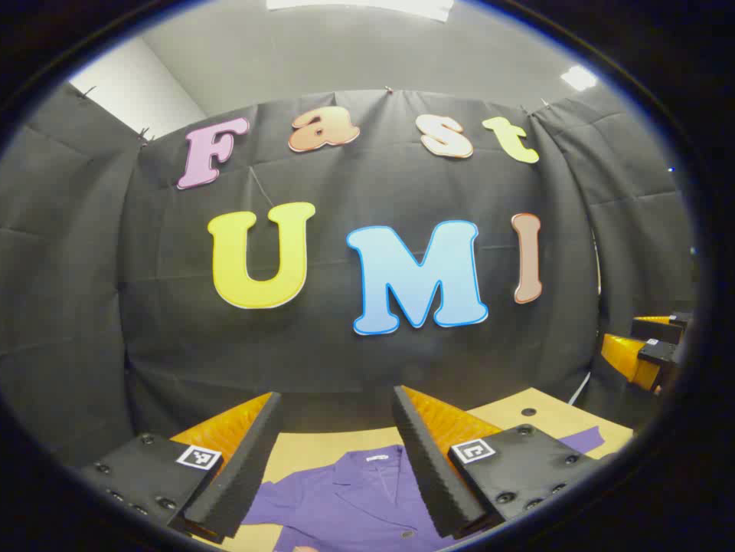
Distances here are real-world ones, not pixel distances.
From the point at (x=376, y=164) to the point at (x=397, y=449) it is 975 mm.
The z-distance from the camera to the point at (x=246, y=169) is 703 mm.
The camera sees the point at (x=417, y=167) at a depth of 752 mm.
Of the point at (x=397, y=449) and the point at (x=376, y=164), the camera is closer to the point at (x=397, y=449).
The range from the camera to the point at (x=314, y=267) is 681 mm.
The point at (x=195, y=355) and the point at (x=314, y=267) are 521 mm apart.
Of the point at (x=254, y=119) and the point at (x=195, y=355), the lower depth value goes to the point at (x=195, y=355).
